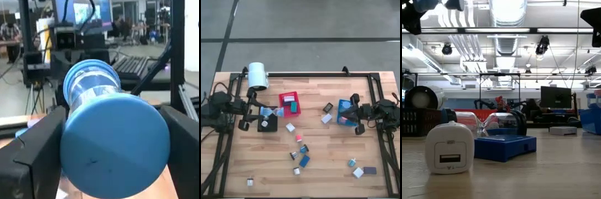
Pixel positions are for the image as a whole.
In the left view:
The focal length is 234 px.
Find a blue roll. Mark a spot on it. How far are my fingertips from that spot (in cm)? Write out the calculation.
Where the fingertips would meet: at (113, 116), depth ≈ 11.0 cm
Blue roll: at (107, 127), depth ≈ 8.7 cm
Forward = object depth - fingertip depth = 8.7 - 11.0 = -2.3 cm
Right of the fingertips ≈ -0.4 cm
Down from the fingertips ≈ 0.0 cm
Distance = √(forward² + right² + down²) = √((-2.3)² + (-0.4)² + 0.0²) = 2.3 cm
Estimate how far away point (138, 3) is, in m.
5.08
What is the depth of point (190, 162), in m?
0.08
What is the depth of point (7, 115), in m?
3.13
